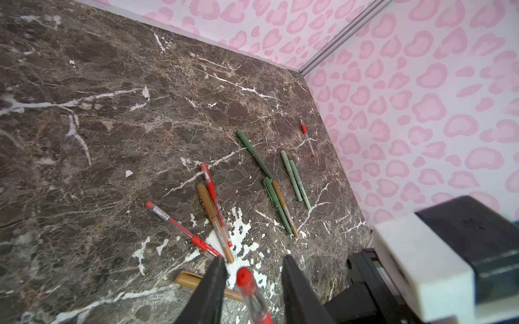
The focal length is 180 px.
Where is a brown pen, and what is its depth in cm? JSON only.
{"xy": [188, 279], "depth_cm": 25.9}
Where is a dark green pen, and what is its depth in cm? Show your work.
Pixel: (240, 134)
Edge pixels: (237, 130), (271, 178)
Size in the image = √((271 − 237)² + (178 − 130)²) = 59 px
Real size ≈ 13.6 cm
Depth = focal length × real size ÷ size in the image = 180 × 13.6 ÷ 59 = 41.5 cm
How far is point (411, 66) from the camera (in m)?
0.62
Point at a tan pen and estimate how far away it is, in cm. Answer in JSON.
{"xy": [202, 190], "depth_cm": 31.8}
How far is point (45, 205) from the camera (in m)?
0.20
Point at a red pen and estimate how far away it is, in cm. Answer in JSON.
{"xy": [206, 173], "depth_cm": 33.8}
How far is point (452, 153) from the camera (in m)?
0.58
